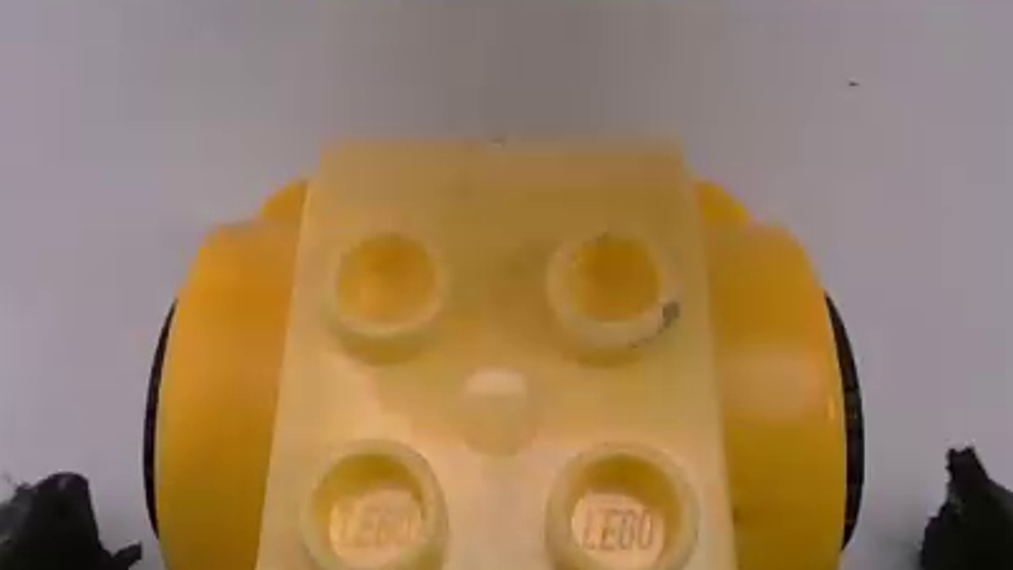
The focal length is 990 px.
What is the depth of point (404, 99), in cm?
13.6
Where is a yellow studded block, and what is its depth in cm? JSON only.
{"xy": [500, 480], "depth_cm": 6.9}
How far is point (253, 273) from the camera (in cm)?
8.6
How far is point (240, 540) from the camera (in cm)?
8.0
